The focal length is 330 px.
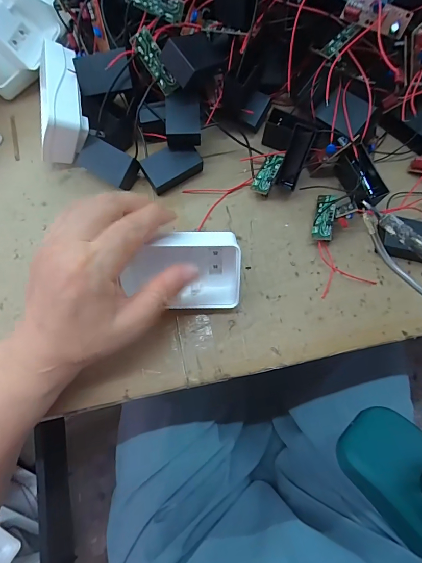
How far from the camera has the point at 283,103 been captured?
319 mm

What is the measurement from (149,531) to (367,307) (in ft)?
1.079

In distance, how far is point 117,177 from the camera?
27.7cm

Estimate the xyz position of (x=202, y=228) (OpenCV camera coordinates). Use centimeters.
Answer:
(-0.7, -4.6, 28.2)

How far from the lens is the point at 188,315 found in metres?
0.259

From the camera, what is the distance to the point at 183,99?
0.268m

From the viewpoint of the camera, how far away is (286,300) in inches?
10.37

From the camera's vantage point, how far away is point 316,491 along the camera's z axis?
392 millimetres

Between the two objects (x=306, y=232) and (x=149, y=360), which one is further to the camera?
(x=306, y=232)

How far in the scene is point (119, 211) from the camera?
0.656ft

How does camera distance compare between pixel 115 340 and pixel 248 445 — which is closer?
pixel 115 340

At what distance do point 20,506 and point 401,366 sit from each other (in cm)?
54.3

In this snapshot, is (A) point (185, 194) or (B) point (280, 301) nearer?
(B) point (280, 301)

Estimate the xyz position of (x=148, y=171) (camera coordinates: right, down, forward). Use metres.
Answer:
(-0.053, -0.094, 0.277)

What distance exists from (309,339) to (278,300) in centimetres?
3.9

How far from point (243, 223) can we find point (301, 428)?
1.036ft

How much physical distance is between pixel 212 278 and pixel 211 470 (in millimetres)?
265

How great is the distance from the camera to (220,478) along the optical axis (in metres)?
0.390

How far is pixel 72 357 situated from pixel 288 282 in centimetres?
16.9

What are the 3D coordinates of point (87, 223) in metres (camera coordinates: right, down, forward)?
(-0.072, -0.034, 0.190)

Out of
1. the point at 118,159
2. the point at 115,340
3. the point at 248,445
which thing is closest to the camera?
the point at 115,340

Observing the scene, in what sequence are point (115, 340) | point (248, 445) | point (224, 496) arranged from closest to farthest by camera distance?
1. point (115, 340)
2. point (224, 496)
3. point (248, 445)

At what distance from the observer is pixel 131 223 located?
192 mm
